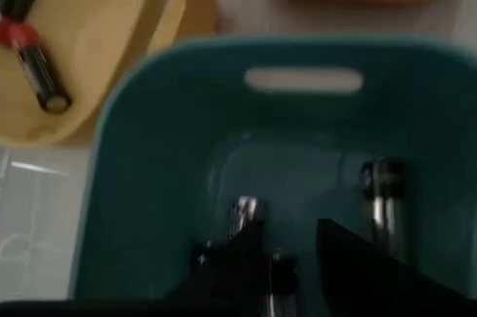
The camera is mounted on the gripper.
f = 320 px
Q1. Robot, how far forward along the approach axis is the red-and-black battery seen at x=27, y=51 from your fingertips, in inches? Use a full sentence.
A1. The forward offset of the red-and-black battery seen at x=27, y=51 from the gripper's fingertips along the tool axis is 3.1 inches.

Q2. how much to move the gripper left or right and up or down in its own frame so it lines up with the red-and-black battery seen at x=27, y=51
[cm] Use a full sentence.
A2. Aligning the claw with the red-and-black battery seen at x=27, y=51 in the gripper's frame takes 13.2 centimeters to the left and 6.2 centimeters up.

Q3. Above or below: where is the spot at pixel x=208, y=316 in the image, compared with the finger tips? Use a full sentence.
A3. The spot at pixel x=208, y=316 appears below the finger tips in the image.

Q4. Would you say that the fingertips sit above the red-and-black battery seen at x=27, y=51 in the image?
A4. No.

